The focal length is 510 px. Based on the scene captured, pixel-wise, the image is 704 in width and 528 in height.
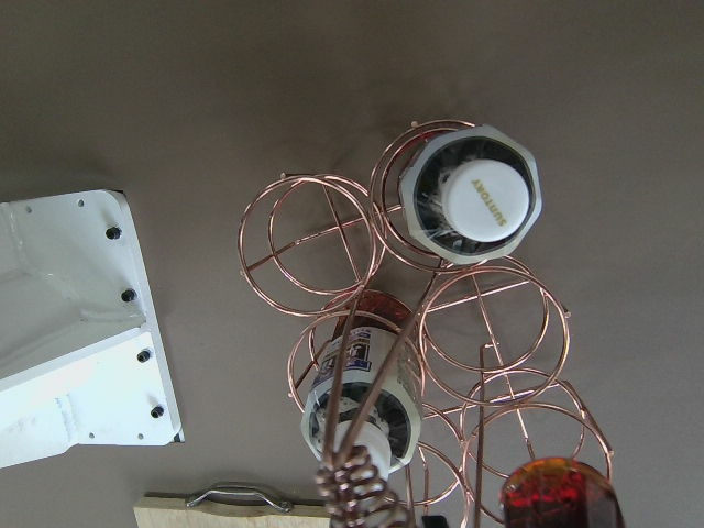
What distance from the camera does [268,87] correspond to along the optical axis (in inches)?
16.13

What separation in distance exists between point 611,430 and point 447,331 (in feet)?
0.517

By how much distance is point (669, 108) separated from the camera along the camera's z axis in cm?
35.5

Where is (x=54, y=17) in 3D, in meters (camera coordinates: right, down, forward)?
(-0.254, -0.213, 0.433)

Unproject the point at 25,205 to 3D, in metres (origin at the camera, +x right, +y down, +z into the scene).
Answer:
(-0.304, -0.058, 0.475)

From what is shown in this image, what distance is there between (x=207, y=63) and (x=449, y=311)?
0.932ft

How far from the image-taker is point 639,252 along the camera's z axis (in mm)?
384

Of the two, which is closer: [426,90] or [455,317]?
[426,90]

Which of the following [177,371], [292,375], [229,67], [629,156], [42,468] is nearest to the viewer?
[629,156]

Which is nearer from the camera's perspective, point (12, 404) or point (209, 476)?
point (12, 404)

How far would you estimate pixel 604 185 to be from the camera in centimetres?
37.7

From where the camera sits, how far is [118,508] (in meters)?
0.569

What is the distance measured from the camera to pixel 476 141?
0.241 metres

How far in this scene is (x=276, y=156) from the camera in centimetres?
42.3

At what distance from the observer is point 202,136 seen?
1.419ft

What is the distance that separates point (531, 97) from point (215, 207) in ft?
0.889

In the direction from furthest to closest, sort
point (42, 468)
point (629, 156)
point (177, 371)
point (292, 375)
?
point (42, 468) → point (177, 371) → point (292, 375) → point (629, 156)

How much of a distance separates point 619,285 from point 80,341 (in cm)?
44.2

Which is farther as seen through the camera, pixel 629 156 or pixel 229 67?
pixel 229 67

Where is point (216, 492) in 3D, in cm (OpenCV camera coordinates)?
(-14.0, 23.1, 52.4)

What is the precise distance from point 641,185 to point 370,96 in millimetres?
211

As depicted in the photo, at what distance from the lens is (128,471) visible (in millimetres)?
550

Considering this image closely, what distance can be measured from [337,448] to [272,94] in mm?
281
